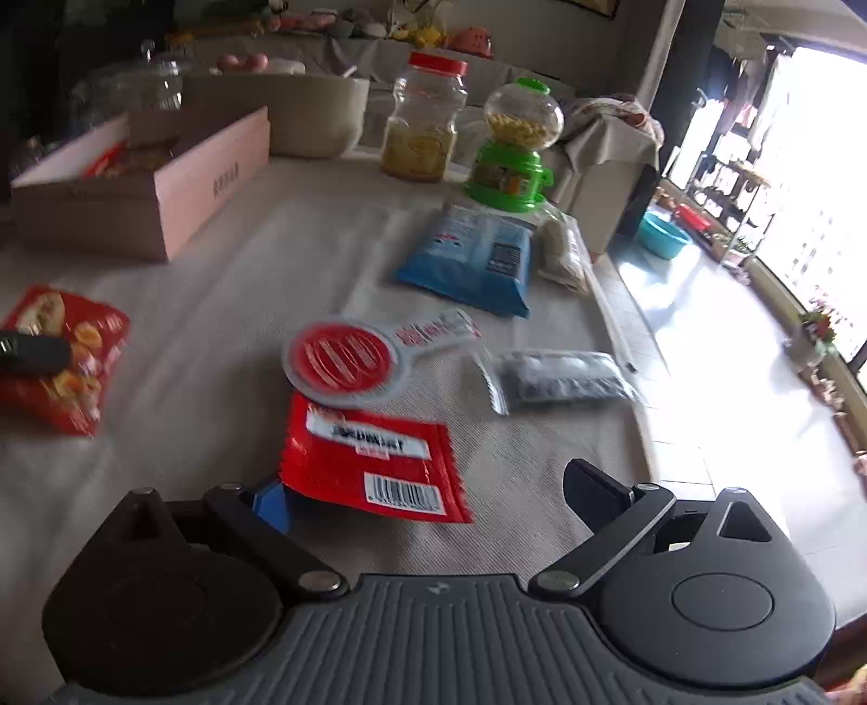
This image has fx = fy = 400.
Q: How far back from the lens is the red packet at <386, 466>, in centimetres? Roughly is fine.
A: about 15cm
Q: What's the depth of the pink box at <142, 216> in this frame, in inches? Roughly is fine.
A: about 8in
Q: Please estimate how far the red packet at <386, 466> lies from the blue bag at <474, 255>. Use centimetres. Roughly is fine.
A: about 19cm
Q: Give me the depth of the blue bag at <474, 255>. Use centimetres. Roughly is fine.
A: about 29cm
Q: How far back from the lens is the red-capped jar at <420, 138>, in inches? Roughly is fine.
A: about 15in
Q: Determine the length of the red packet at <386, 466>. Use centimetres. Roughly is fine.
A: about 7cm
